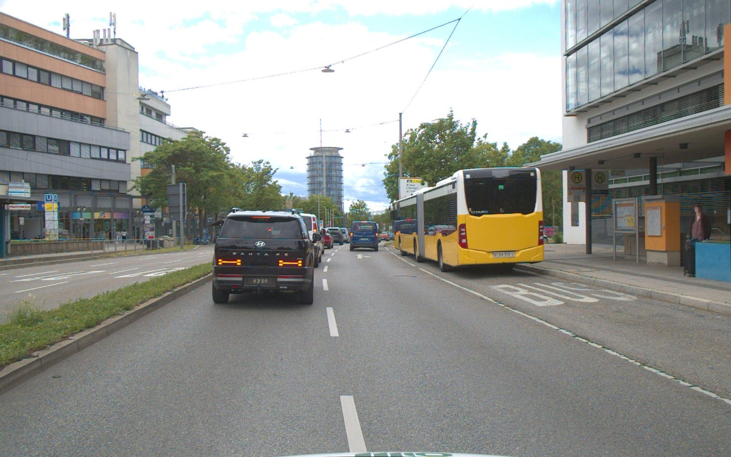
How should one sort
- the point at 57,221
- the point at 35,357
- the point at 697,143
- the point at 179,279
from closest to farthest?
the point at 35,357 < the point at 179,279 < the point at 697,143 < the point at 57,221

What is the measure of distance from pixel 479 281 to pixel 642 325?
25.1 ft

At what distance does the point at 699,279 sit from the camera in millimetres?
13722

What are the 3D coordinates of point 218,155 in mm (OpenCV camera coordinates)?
(-17747, -7608, 71227)

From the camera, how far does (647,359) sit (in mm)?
7261

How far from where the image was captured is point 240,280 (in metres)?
10.5

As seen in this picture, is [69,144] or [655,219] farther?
[69,144]

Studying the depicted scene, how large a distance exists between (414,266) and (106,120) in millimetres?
67631

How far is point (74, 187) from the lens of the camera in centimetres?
7260

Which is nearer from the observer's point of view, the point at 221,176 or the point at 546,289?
the point at 546,289

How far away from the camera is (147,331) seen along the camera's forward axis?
871cm

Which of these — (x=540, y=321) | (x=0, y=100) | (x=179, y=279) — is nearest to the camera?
(x=540, y=321)

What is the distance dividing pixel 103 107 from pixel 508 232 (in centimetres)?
7295

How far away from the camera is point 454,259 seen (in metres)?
19.0

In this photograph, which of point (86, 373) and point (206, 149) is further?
point (206, 149)

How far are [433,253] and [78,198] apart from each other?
196ft

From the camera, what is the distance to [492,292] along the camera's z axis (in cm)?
1421

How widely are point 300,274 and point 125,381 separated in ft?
15.7

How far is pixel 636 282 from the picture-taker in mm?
13752

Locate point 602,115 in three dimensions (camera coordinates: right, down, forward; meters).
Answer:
(11.90, -5.37, 31.71)

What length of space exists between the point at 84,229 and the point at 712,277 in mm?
71955

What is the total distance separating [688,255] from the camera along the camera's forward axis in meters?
14.9

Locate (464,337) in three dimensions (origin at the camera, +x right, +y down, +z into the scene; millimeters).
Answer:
(1318, 1525, 8706)
